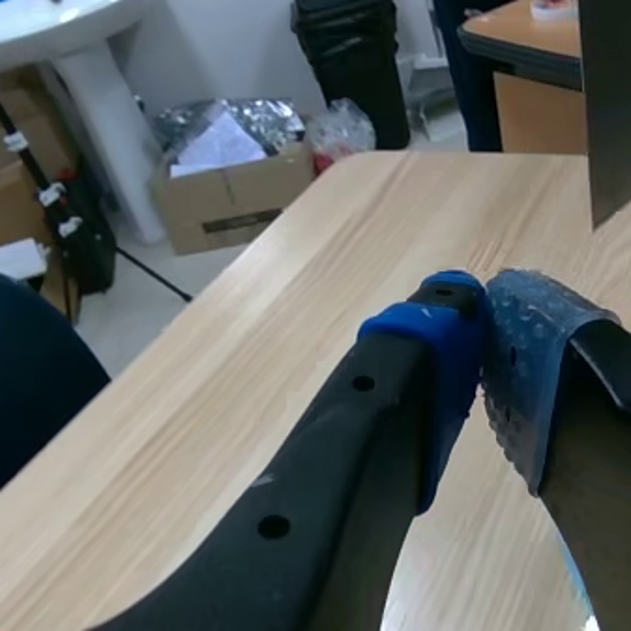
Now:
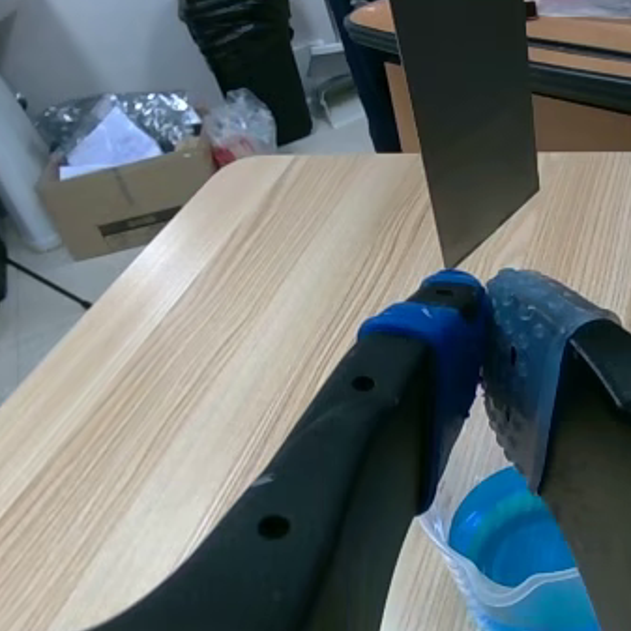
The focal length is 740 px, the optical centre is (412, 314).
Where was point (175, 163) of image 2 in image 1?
[277, 167]
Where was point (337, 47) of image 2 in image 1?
[440, 62]
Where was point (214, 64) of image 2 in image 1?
[320, 74]
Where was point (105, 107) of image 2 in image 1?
[216, 111]
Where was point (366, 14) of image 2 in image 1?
[479, 23]
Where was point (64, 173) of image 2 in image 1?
[174, 171]
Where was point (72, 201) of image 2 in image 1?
[180, 198]
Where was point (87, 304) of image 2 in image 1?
[188, 297]
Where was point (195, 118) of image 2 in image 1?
[299, 125]
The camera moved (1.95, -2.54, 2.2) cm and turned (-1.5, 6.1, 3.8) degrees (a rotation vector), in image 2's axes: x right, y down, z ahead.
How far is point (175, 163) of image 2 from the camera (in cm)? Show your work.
In image 1: (277, 167)
Lens distortion: small
Without the rotation = (277, 167) rotated by (1.5, -6.1, -3.8) degrees = (182, 155)
Parallax in y = 155 - 163 = -8 px, too small to triangulate
Depth by eye: about 202.0 cm
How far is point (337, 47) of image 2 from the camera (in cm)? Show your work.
In image 1: (440, 62)
Lens distortion: small
Without the rotation = (440, 62) rotated by (1.5, -6.1, -3.8) degrees = (343, 41)
Parallax in x = 343 - 337 = 6 px, too small to triangulate
Depth by eye: about 257.7 cm
